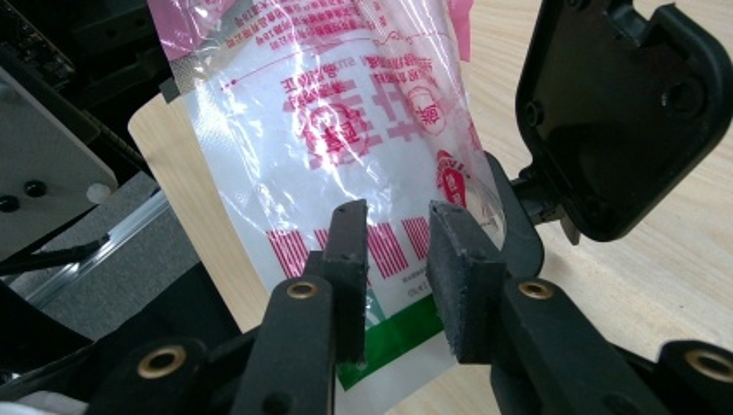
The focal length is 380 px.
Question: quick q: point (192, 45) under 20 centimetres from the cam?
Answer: Yep

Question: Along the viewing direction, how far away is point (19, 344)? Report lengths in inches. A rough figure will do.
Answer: Approximately 16 inches.

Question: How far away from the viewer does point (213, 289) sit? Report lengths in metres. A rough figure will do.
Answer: Close to 0.39 metres.

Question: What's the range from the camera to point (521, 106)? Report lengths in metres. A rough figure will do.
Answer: It's roughly 0.16 metres from the lens.

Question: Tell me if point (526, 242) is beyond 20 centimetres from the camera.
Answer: Nope

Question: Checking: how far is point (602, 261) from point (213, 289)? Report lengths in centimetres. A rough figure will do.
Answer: Estimated: 35 centimetres.

